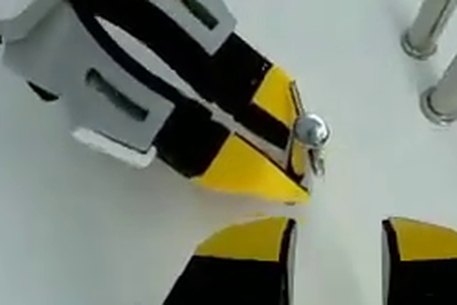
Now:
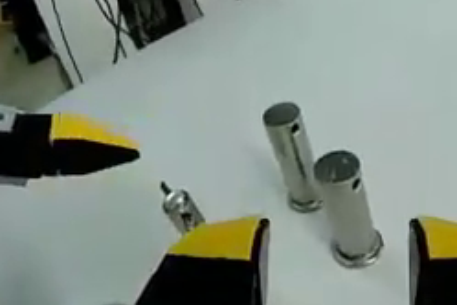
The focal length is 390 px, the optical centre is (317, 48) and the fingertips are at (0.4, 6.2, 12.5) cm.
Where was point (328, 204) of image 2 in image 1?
[454, 63]
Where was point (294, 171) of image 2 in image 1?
[431, 18]
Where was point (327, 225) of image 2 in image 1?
[434, 77]
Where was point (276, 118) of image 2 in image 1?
out of view
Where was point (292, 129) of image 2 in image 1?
out of view
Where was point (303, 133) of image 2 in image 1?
out of view
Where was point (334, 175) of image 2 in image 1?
out of view
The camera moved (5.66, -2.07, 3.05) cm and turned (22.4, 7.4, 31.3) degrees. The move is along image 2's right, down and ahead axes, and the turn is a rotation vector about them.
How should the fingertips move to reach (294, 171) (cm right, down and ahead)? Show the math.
Same point in image 1: (431, 18)
Lens distortion: small
With the camera's turn undone = (431, 18) rotated by (-22.4, -7.4, -31.3) degrees = (391, 123)
Disparity in x = 391 - 294 = 97 px
Pixels from centre = 391 - 317 = 74 px
Depth = (focal length * move right - pixels from centre * move ahead) / disparity = (390 * 5.66 - 74 * 3.05) / 97 = (2207.4 - 225.7) / 97 = 1981.7 / 97 = 20.4 cm
Right of the camera ~ -1.2 cm
Down from the camera ~ 6.7 cm
Offset = (right, down, depth) - fingertips = (-1.2, 6.7, 20.4) - (0.4, 6.2, 12.5) = (-1.6, 0.5, 7.9) cm
Between the fingers? no
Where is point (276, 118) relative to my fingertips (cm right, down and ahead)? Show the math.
Same point in image 1: out of view, so can't triangulate
Depth ~ 18.7 cm
Right of the camera = (x - centre x) * depth / focal length = (276 - 317) * 18.7 / 390 = -2.0 cm
Down from the camera = (y - centre y) * depth / focal length = (118 - 48) * 18.7 / 390 = 3.4 cm
Offset = (right, down, depth) - fingertips = (-2.0, 3.4, 18.7) - (0.4, 6.2, 12.5) = (-2.4, -2.8, 6.2) cm
Between the fingers? no
